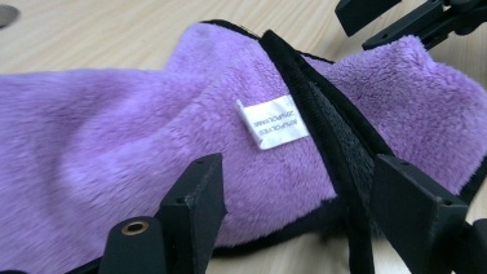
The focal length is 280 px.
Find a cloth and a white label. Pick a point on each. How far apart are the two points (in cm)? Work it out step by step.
Cloth: at (129, 141), depth ≈ 12.4 cm
White label: at (271, 122), depth ≈ 12.9 cm
Gap in the image plane ≈ 6.4 cm
Depth gap = 12.9 − 12.4 = 0.5 cm
Straight-line distance = √(gap in the image plane² + depth gap²) = √(6.4² + 0.5²) = 6.4 cm
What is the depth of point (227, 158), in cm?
12.4
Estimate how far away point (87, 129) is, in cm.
12.4
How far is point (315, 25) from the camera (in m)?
0.253
